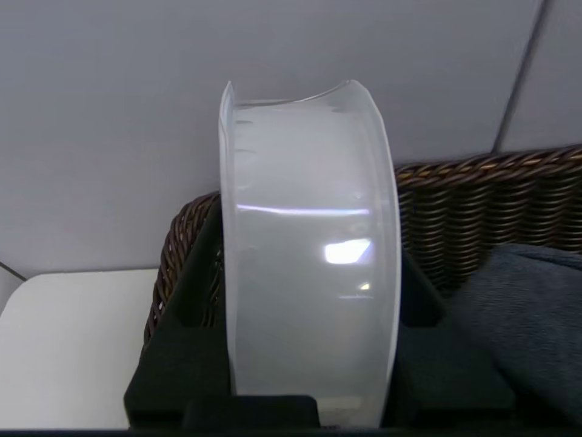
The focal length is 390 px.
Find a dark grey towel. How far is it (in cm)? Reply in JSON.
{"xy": [550, 305], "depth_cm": 14.9}
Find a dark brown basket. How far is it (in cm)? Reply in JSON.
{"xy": [558, 198], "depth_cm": 21.1}
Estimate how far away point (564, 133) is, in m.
0.195
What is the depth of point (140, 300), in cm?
33.5
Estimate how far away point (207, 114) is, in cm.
20.5
